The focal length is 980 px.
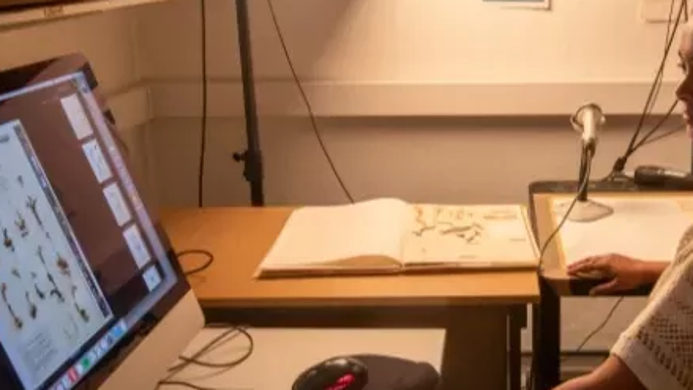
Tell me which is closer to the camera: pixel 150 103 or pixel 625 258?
pixel 625 258

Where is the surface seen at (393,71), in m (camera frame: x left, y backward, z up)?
(-0.13, -2.64, 0.33)

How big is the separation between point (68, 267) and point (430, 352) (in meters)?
0.56

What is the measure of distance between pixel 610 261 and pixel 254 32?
136 cm

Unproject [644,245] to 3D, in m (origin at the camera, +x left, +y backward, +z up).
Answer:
(-0.54, -1.74, -0.09)

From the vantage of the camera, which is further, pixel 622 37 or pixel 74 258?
pixel 622 37

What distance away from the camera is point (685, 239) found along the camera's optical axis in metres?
1.18

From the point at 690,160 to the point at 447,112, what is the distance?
26.4 inches

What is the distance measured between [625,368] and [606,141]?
1.59 metres

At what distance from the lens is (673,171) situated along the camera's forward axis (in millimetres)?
2168

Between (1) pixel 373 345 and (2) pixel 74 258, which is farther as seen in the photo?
(1) pixel 373 345

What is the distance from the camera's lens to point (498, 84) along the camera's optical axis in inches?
102

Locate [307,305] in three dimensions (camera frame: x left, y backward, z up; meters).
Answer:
(0.06, -1.64, -0.18)

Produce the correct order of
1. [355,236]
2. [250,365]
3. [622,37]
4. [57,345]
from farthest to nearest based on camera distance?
[622,37] → [355,236] → [250,365] → [57,345]

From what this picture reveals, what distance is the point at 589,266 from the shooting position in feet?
5.24

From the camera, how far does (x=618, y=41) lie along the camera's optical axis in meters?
2.56

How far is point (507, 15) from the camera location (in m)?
2.58

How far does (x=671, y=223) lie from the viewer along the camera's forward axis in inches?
73.5

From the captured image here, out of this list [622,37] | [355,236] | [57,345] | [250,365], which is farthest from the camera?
[622,37]

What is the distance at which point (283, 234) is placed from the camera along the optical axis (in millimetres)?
1911

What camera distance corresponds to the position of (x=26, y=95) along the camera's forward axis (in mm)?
1142

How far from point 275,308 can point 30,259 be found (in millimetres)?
647

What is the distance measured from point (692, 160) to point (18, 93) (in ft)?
5.72
